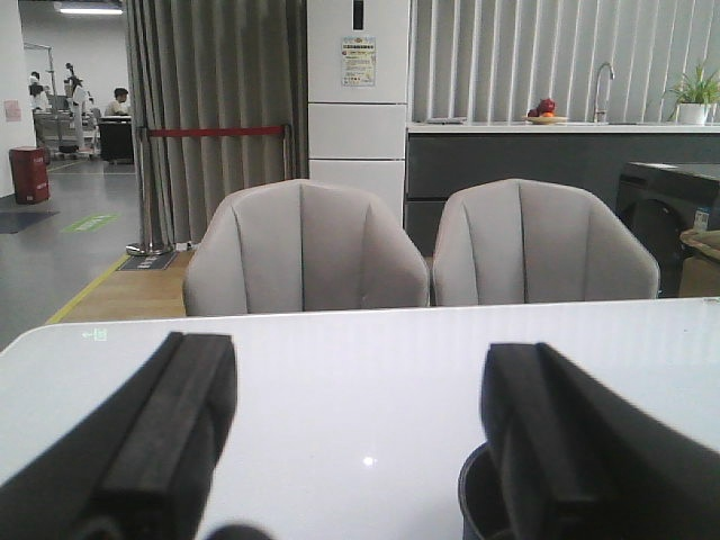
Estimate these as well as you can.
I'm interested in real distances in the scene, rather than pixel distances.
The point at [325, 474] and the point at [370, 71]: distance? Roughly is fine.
About 108 in

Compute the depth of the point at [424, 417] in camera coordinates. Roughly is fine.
About 24 in

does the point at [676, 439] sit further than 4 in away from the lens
No

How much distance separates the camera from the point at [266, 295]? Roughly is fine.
About 45 in

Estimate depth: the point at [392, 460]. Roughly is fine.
About 21 in

